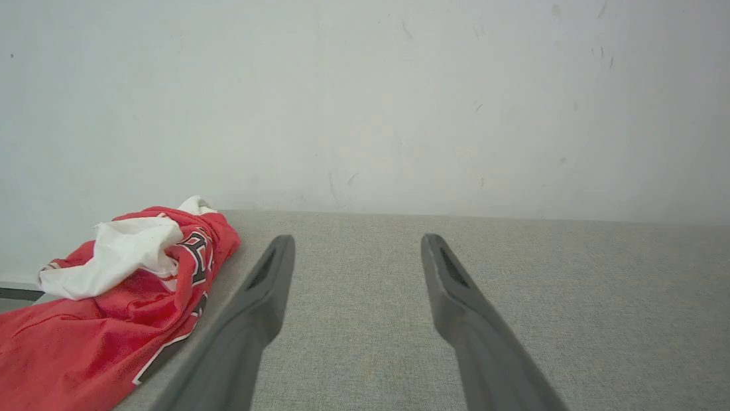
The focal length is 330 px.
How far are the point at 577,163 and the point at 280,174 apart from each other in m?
0.512

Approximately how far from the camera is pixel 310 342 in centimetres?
26.3

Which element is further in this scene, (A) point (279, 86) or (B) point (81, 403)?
(A) point (279, 86)

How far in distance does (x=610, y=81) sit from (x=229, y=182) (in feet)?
2.132

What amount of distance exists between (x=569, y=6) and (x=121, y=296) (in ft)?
2.002

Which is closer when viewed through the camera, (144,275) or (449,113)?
(144,275)

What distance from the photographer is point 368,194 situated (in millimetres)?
601

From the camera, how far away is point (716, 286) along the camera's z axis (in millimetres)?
311

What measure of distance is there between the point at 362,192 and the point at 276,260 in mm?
512

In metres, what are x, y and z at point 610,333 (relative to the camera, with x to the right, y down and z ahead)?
(0.200, 0.105, 0.262)

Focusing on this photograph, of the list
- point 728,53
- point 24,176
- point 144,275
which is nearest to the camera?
point 144,275

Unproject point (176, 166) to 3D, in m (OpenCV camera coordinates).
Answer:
(-0.346, -0.072, 0.600)

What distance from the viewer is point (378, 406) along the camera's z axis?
0.219 meters

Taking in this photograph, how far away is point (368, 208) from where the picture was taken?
0.615m

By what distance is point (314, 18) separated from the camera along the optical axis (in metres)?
0.458

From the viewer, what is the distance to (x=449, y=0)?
43.5 cm

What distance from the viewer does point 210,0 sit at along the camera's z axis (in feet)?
1.493

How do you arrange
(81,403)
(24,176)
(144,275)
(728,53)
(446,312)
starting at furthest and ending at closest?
(24,176) > (728,53) > (144,275) > (81,403) > (446,312)

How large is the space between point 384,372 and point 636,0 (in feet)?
1.833

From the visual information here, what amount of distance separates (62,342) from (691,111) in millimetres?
809

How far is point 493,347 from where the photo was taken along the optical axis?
0.210 feet

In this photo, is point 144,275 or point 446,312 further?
point 144,275

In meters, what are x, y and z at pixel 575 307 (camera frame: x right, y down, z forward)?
(0.187, 0.091, 0.288)
